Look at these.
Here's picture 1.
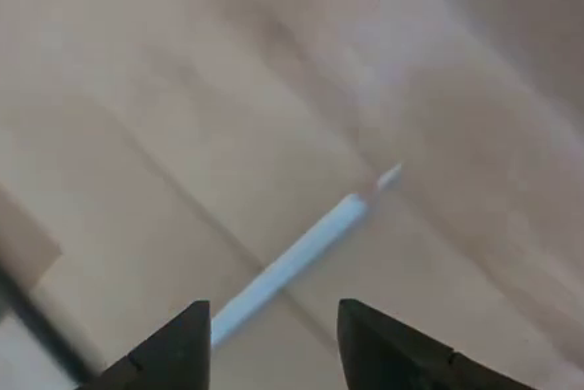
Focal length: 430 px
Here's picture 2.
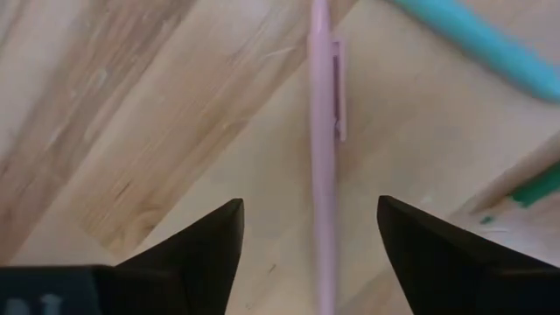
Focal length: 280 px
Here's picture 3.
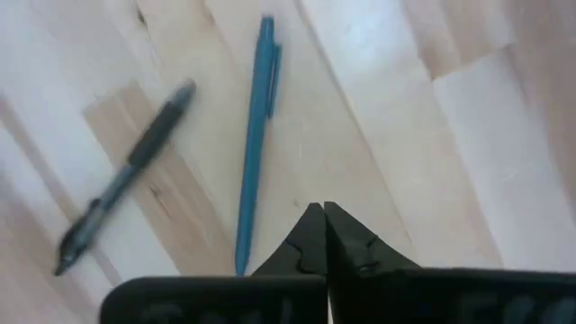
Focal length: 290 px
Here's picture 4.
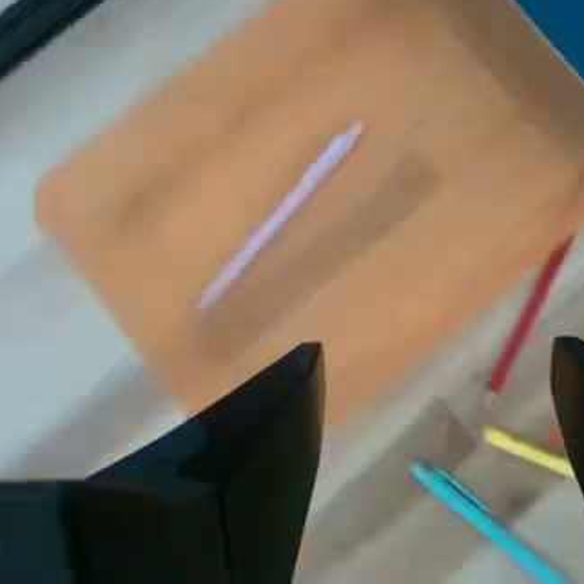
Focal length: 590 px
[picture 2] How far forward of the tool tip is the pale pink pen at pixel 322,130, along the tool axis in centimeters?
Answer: 1.2 centimetres
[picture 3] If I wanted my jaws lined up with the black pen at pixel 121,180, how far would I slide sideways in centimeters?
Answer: 10.6 centimetres left
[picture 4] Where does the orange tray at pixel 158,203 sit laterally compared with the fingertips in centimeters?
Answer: 14.5 centimetres left
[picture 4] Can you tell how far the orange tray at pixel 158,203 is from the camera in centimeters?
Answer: 35.2 centimetres
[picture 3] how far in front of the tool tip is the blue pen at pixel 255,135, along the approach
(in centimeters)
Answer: 5.6 centimetres
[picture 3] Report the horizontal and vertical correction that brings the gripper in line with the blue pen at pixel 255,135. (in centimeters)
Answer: 2.9 centimetres left, 1.5 centimetres up
